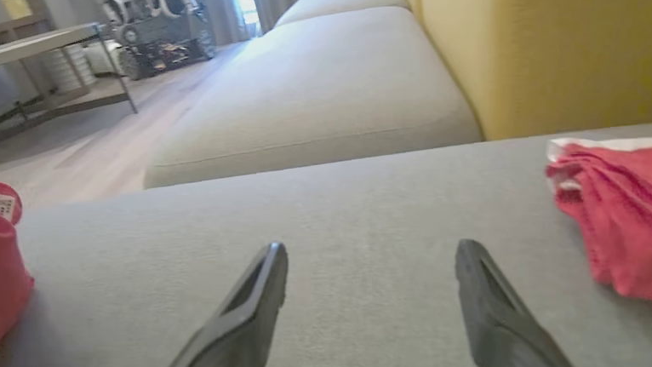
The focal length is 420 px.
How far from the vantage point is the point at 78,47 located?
339.5 cm

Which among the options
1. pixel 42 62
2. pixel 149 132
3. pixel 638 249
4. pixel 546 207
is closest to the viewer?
pixel 638 249

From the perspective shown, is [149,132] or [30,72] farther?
[30,72]

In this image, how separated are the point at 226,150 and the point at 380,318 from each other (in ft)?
1.63

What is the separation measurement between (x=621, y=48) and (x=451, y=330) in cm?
46.7

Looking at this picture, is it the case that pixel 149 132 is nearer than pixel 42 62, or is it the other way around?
pixel 149 132

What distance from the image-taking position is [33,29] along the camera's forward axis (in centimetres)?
290.0

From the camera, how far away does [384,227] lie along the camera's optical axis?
32.6 cm

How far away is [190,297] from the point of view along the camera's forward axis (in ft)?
1.00

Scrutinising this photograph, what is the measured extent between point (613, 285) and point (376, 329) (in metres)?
0.14

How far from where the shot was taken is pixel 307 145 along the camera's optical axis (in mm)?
658

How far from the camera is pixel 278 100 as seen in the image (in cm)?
76.1

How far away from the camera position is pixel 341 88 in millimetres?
757

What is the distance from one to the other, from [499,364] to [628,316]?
7.65 inches

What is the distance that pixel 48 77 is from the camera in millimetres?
3143

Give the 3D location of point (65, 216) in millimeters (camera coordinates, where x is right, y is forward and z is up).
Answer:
(-298, 504, -39)

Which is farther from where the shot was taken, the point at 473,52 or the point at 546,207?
the point at 473,52

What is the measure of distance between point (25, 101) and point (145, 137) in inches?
51.92

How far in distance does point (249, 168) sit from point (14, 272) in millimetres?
400

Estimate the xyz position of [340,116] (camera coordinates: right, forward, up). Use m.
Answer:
(0.024, 0.674, 0.105)

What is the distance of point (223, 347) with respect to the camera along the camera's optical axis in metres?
0.08

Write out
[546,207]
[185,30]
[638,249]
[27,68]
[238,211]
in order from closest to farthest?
1. [638,249]
2. [546,207]
3. [238,211]
4. [27,68]
5. [185,30]

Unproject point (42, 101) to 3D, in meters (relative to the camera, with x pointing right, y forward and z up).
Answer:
(-1.866, 2.958, 0.532)
